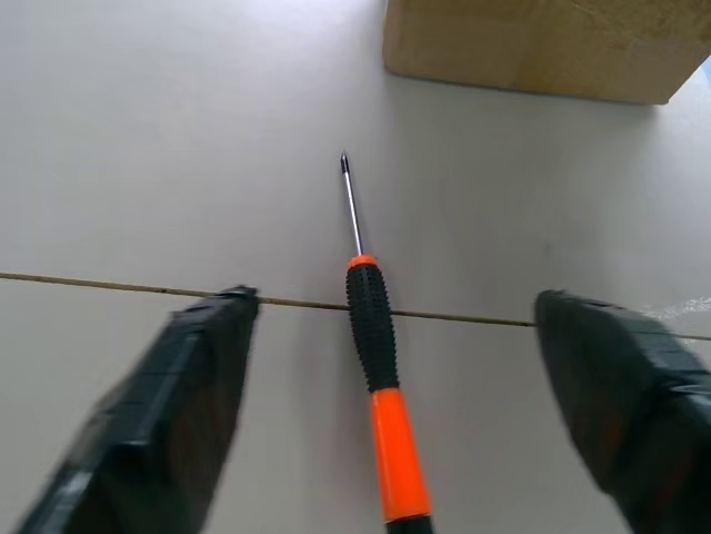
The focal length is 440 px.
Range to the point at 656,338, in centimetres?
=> The depth is 6.8 centimetres.
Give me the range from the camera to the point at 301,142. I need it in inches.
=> 8.0 inches from the camera.
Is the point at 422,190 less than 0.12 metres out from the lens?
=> No.
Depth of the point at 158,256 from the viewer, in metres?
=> Looks like 0.167 metres.
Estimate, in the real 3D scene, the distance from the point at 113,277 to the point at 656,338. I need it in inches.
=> About 6.5 inches, straight-line.
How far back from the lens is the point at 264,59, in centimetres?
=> About 22.3 centimetres.
